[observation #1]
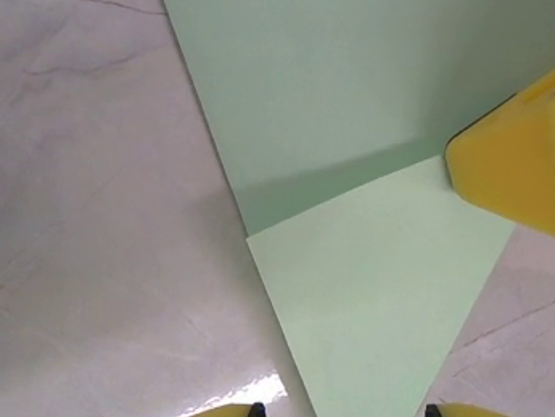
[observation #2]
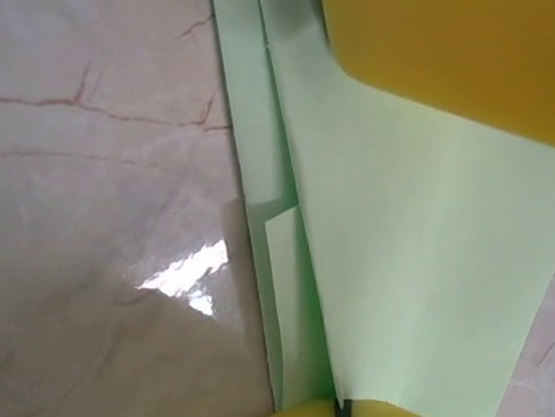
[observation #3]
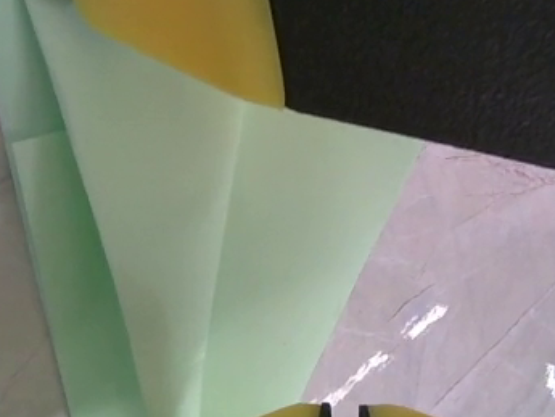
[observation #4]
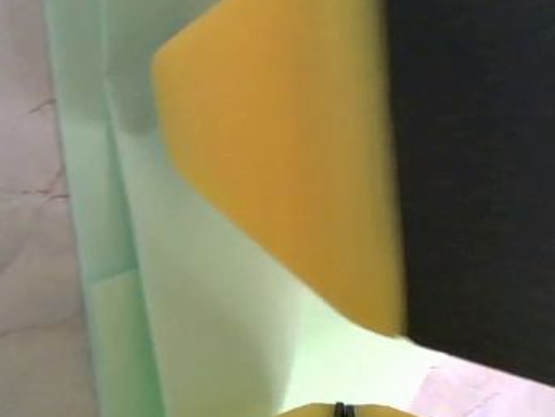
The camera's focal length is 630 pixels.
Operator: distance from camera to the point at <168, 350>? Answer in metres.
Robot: Close to 0.096 metres.
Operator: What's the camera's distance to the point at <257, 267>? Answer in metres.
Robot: The depth is 0.103 metres.
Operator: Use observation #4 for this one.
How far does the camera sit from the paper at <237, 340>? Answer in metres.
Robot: It's 0.103 metres away.
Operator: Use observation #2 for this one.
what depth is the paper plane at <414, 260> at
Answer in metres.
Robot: Estimated at 0.102 metres.
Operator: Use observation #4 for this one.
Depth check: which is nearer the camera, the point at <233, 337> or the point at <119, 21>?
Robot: The closer one is the point at <119, 21>.
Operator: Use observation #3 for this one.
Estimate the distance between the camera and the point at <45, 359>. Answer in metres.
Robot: Estimated at 0.100 metres.
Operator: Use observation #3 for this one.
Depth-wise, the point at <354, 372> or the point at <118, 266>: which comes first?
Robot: The point at <118, 266>, it seems.
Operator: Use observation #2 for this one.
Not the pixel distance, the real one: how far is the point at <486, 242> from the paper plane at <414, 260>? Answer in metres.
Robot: I get 0.024 metres.
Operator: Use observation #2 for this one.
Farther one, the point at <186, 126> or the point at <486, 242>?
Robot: That would be the point at <486, 242>.
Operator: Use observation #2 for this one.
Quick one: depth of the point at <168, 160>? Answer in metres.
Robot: Looks like 0.071 metres.
